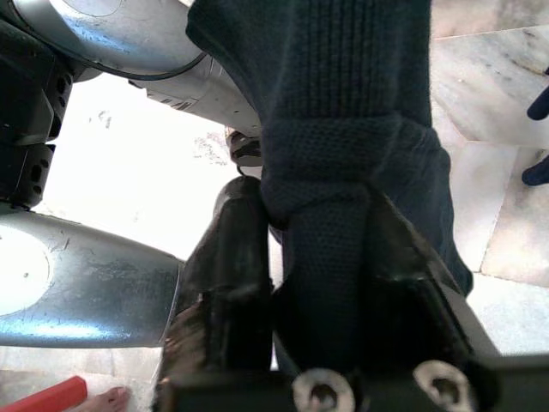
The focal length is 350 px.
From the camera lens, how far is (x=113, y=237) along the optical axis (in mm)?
245

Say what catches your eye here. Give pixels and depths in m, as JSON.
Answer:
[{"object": "black garment", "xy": [344, 171], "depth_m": 0.066}]

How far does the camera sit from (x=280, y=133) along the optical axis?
2.61 inches

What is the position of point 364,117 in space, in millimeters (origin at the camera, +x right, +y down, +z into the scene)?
(17, -16, 63)

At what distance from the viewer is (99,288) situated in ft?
0.740

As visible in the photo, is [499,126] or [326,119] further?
[499,126]

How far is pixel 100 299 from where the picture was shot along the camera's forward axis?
22.5cm

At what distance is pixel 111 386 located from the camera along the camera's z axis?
96.0 centimetres

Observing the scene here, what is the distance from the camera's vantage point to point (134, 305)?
236mm

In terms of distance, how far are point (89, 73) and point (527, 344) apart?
81.5 cm

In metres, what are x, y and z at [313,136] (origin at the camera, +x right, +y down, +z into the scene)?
(0.007, -0.012, 0.064)

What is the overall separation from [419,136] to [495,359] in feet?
0.173

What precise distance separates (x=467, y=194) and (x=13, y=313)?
2.635ft

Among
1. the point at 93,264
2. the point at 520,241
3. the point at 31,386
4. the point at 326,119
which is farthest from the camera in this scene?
the point at 31,386

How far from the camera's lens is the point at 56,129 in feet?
0.864

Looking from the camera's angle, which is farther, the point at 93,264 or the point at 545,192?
the point at 545,192

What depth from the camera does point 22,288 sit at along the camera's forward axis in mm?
205
